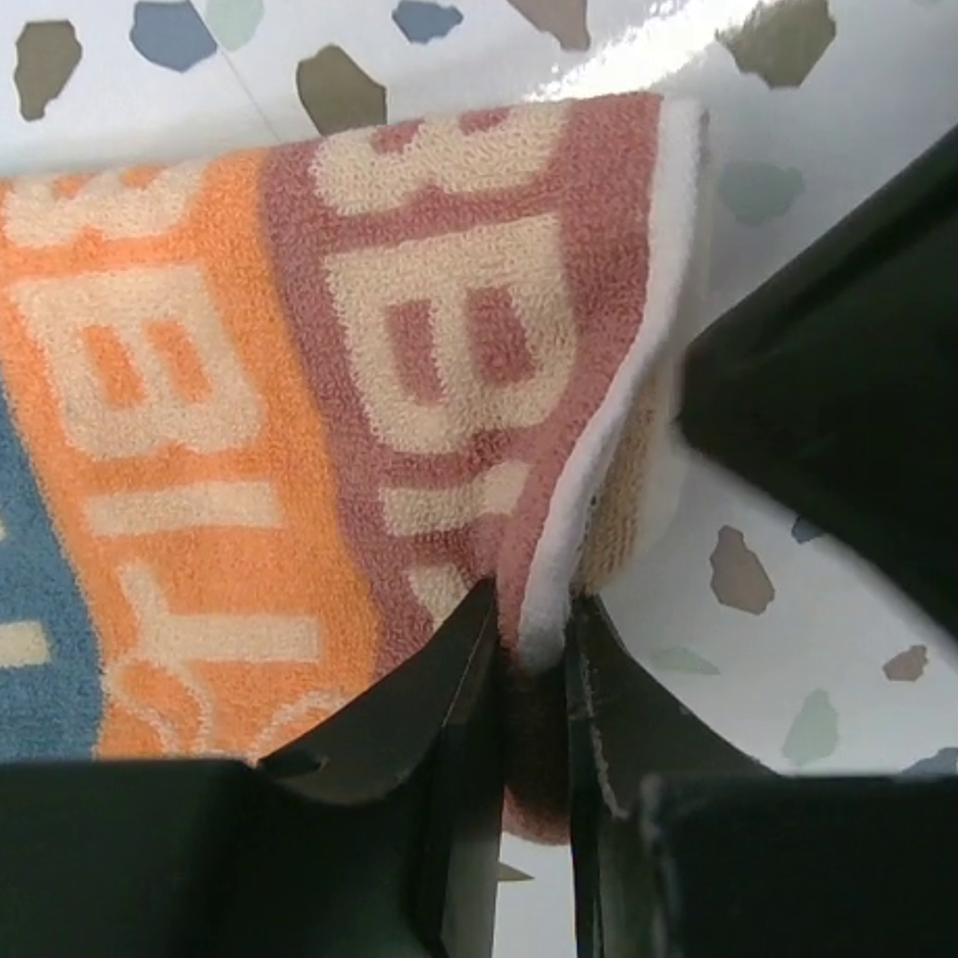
For the fingers to line up with the towel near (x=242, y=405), the hand should shift 5.1 cm left.
The approach depth from the fingertips to the towel is about 2.2 cm.
